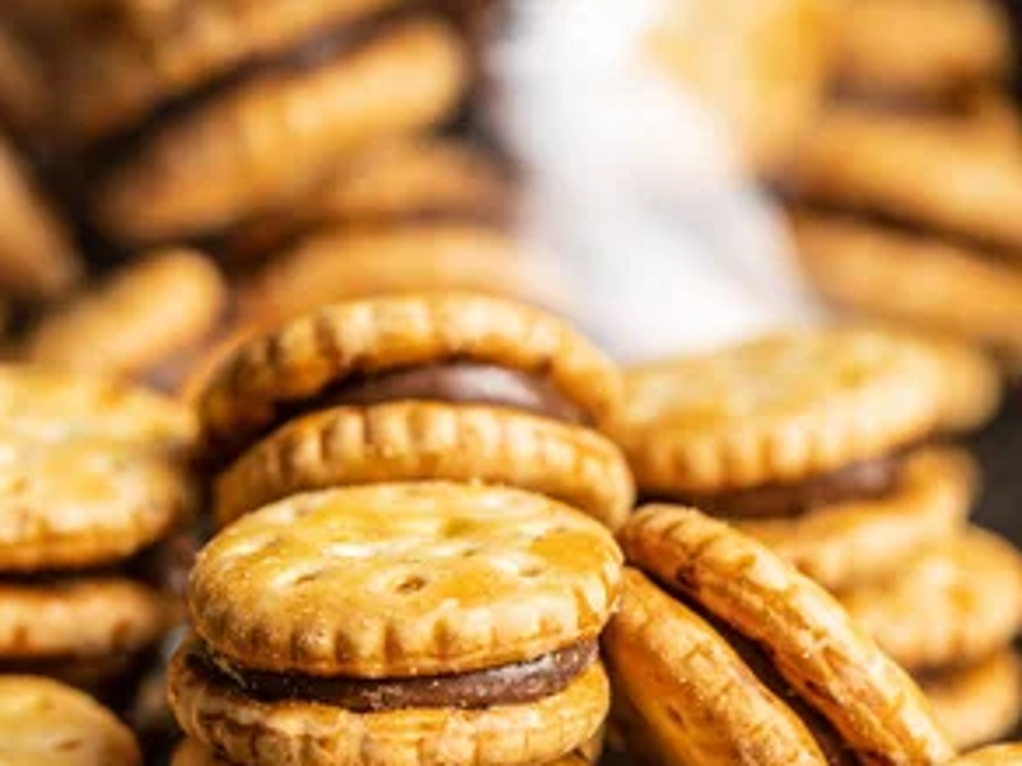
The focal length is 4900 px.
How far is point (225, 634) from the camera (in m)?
0.474
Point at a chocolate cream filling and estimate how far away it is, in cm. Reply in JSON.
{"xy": [407, 683], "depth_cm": 47.0}
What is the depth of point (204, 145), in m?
0.570
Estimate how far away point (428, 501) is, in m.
0.498
